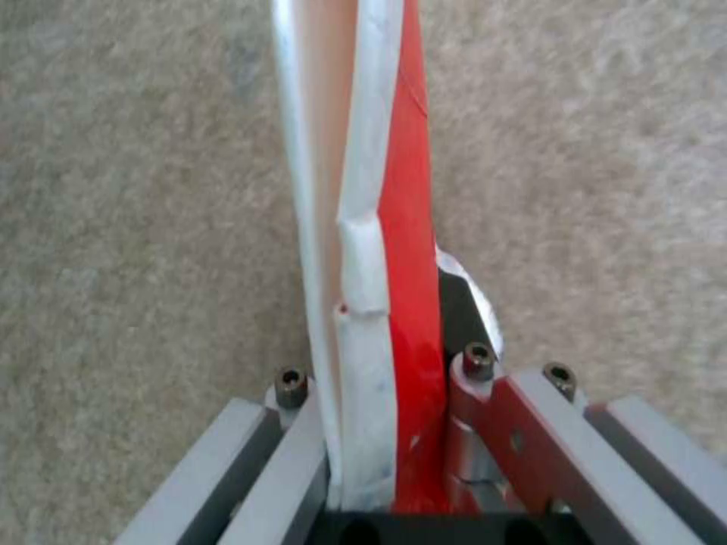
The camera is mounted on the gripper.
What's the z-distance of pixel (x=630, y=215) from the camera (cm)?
Roughly 13.4 cm.
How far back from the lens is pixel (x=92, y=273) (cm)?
That's 13.0 cm.
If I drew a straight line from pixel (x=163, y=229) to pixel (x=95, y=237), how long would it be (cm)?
About 2.5 cm.
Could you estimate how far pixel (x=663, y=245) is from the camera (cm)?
Looks like 13.2 cm.
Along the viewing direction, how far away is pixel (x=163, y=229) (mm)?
Pixel (x=163, y=229) sits about 134 mm away.
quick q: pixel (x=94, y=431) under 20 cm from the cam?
Yes.
